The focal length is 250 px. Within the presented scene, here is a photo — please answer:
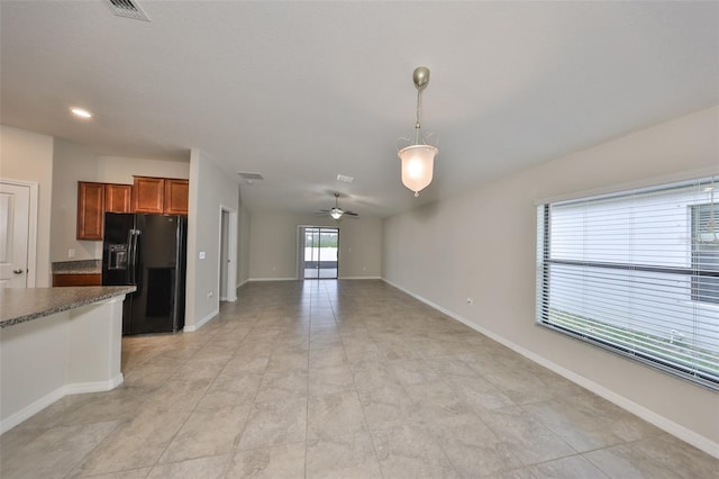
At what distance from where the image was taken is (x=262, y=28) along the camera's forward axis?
4.78ft

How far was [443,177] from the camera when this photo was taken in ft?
12.8

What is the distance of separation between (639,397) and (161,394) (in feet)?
13.7

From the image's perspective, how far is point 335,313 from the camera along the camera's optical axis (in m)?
5.02

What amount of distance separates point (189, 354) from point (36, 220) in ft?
9.02

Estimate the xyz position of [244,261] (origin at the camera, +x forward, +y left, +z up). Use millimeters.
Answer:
(8188, 3801, -723)

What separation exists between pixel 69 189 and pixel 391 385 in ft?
17.0

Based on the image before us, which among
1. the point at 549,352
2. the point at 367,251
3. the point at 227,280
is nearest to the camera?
the point at 549,352

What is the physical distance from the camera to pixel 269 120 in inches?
101

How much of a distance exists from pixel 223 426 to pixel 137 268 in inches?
113

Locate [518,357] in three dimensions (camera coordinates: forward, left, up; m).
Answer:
(3.15, -2.02, -1.49)

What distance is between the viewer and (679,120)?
1923 millimetres

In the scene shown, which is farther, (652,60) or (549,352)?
(549,352)

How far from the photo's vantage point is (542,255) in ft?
9.93

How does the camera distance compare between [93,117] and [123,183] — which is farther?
[123,183]

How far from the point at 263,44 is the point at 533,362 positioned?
4100mm

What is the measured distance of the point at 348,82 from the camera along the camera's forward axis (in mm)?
1879

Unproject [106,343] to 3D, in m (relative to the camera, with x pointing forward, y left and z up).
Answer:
(2.24, 2.29, -0.94)

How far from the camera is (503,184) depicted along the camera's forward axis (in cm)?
362

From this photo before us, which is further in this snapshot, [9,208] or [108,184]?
[108,184]

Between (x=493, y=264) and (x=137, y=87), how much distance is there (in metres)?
4.61

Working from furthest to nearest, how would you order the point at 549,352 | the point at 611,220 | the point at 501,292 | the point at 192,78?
the point at 501,292 > the point at 549,352 > the point at 611,220 > the point at 192,78

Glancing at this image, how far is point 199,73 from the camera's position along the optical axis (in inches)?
74.4
